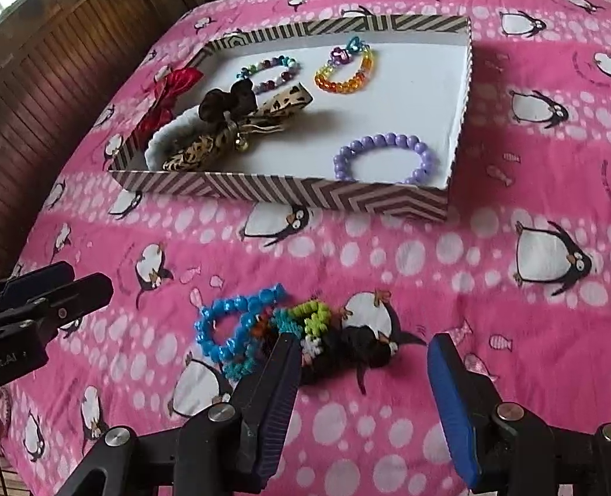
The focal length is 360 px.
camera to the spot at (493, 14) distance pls It's 29.8 centimetres away.
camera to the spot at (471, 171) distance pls It's 23.0 centimetres away.
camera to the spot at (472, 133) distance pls It's 24.5 centimetres away.
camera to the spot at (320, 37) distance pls It's 35.9 centimetres away.
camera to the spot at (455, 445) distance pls It's 7.2 centimetres away.
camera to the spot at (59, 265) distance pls It's 20.5 centimetres away.
